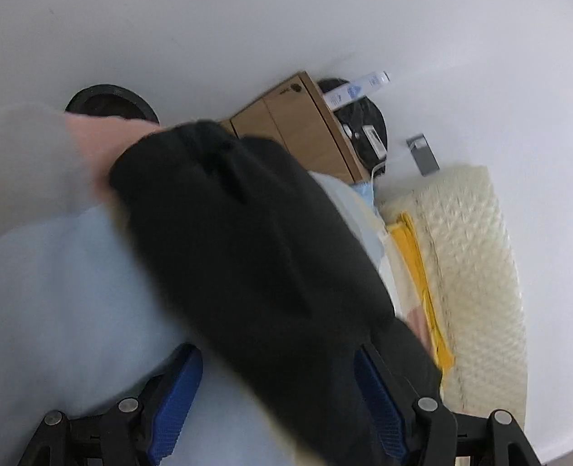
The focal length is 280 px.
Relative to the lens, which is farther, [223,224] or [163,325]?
[223,224]

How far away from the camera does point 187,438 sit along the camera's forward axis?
0.07 m

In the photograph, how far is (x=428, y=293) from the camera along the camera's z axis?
863mm

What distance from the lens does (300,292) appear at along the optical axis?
0.12 meters

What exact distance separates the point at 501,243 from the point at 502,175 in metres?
0.29

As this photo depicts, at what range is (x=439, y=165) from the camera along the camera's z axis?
1.02m

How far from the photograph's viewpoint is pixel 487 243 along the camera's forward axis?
87.4cm

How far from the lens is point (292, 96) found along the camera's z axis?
79.1 cm

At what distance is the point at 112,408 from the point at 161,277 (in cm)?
5.3

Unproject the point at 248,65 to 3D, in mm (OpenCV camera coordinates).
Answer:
(-99, -466, 663)

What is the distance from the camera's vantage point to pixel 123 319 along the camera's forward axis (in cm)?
7.8

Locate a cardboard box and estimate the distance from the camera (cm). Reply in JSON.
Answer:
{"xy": [297, 126], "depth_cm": 79.8}

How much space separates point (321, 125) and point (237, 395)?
2.574 ft

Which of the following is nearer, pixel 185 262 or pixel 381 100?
pixel 185 262

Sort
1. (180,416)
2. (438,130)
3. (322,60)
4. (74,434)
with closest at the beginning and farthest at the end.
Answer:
(74,434) → (180,416) → (322,60) → (438,130)

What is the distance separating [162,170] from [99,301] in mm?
58

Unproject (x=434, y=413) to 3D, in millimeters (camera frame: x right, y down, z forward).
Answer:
(43, 49, 59)

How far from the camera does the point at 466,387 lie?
2.968 feet
